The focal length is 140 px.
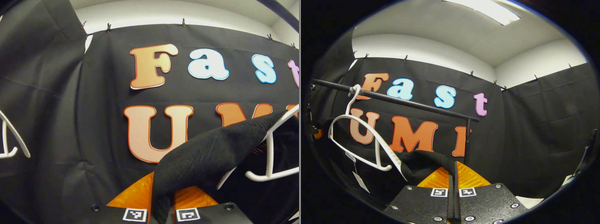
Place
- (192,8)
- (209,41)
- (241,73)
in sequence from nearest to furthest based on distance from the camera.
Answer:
1. (241,73)
2. (209,41)
3. (192,8)

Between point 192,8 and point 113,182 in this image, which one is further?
point 192,8

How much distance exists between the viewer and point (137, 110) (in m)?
0.673

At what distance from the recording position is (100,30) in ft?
3.134

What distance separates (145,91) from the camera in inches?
27.19

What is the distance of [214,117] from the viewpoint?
1.909ft

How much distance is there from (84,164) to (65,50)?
77.6cm

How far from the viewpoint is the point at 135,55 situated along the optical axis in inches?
30.03

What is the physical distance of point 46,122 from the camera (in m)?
0.505

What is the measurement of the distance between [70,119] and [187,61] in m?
0.747

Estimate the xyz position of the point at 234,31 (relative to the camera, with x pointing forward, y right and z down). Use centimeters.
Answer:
(67.8, 60.1, -67.4)

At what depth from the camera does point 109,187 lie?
0.635 meters

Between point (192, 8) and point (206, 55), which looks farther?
point (192, 8)

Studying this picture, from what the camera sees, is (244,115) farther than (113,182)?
No

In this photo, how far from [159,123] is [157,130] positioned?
3.8cm

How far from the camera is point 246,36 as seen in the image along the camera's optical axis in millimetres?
653

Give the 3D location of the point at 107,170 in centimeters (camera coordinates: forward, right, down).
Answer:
(66.1, -23.8, 36.8)

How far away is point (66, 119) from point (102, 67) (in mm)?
420

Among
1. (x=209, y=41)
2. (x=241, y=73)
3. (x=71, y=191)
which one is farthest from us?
(x=209, y=41)

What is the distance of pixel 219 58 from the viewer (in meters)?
0.656

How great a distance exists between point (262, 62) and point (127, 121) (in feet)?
2.971

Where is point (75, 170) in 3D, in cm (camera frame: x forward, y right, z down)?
(57.3, -39.4, 34.9)

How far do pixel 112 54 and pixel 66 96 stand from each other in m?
0.417
